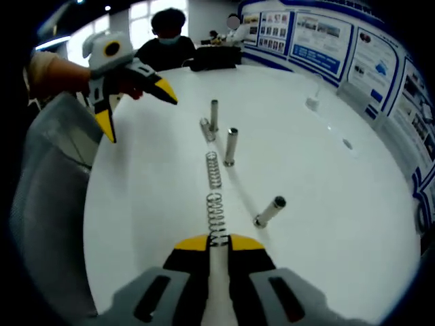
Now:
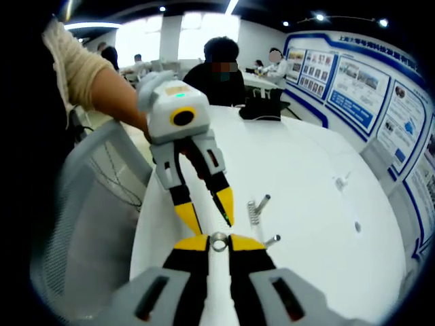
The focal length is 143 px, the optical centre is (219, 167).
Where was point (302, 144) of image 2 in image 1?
[261, 79]
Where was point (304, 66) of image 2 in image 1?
[261, 28]
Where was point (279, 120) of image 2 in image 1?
[234, 67]
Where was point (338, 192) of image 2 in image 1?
[313, 113]
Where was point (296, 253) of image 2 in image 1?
[278, 166]
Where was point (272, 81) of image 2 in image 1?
[229, 44]
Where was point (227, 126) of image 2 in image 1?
[178, 78]
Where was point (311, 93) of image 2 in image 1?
[272, 51]
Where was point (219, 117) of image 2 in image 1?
[170, 75]
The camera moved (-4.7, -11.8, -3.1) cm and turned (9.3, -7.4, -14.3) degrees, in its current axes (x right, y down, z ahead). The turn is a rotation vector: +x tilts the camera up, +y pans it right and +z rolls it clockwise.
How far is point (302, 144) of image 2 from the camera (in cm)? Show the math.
Same point in image 1: (261, 79)
Lens distortion: too large to triangulate
Estimated depth ≈ 53.7 cm
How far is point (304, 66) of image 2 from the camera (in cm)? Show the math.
Same point in image 1: (261, 28)
Lens distortion: too large to triangulate
Estimated depth ≈ 237.1 cm
